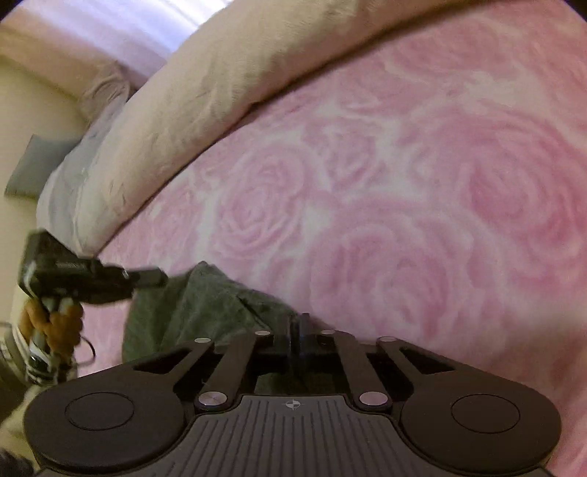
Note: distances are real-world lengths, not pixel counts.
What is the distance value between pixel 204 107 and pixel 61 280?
0.265 m

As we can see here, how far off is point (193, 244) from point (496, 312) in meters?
0.290

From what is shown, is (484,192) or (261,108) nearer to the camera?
(484,192)

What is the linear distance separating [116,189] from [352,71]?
0.447 metres

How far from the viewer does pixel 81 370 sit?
49.8 centimetres

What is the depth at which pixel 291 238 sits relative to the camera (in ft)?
0.678

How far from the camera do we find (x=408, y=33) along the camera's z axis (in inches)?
8.19

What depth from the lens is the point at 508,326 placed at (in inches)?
3.79

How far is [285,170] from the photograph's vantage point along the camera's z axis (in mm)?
242

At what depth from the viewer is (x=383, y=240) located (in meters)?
0.158

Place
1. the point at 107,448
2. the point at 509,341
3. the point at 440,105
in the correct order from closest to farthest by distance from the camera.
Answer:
the point at 107,448
the point at 509,341
the point at 440,105

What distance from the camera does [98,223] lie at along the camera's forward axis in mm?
502

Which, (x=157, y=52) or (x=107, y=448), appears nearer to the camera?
(x=107, y=448)

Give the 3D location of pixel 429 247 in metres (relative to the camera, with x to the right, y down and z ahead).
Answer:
(0.077, -0.004, 0.139)

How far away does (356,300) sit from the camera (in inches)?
6.10

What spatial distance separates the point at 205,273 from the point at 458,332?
211mm

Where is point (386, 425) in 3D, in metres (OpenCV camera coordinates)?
(0.021, 0.037, 0.048)

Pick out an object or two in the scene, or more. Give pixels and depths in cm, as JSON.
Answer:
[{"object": "cream fleece blanket", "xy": [220, 91], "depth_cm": 28.8}, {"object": "dark green garment", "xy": [205, 304], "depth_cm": 20.5}, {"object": "pink rose-patterned bedspread", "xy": [403, 219], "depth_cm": 15.4}]
